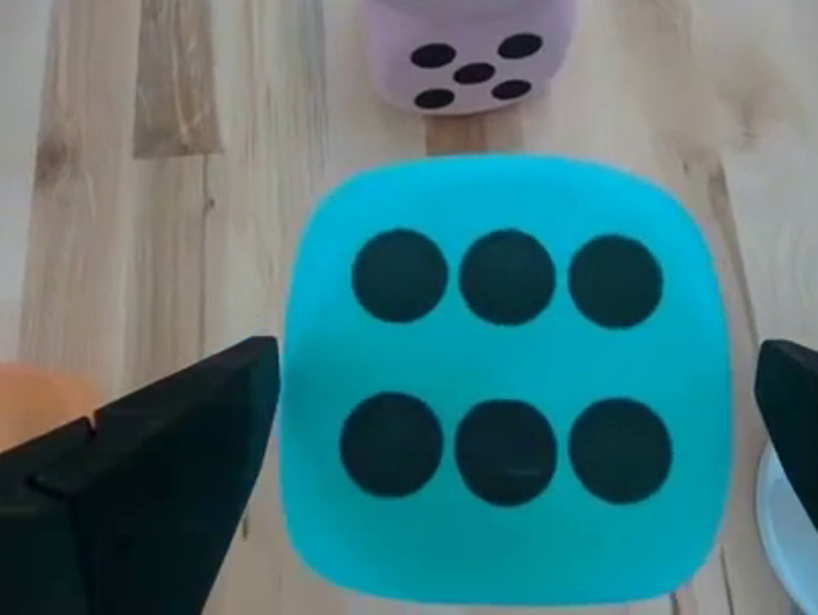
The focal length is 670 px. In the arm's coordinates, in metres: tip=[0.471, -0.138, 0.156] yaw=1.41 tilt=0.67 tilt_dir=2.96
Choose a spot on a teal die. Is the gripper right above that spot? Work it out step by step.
Teal die: at (505, 365)
Going straight down, the gripper lands at: (520, 369)
Gap right in the picture ≈ -0.003 m
Gap up in the picture ≈ 0.001 m
Picture right, in the arm's axes = (cos(yaw), sin(yaw)) = (cos(1.41), sin(1.41)) = (0.160, 0.987)
Picture up, in the arm's axes = (-sin(yaw), cos(yaw)) = (-0.987, 0.160)
Move = gap right * picture right + gap up * picture up = -0.003 * (0.160, 0.987) + 0.001 * (-0.987, 0.160) = (-0.001, -0.003) m
Target = tip + move = (0.471, -0.138) + (-0.001, -0.003) = (0.470, -0.141) m
Length of the move = sqrt((-0.001)^2 + (-0.003)^2) = 0.003 m
Lined up (within 0.02 m)? 0.003 < 0.02, so yes
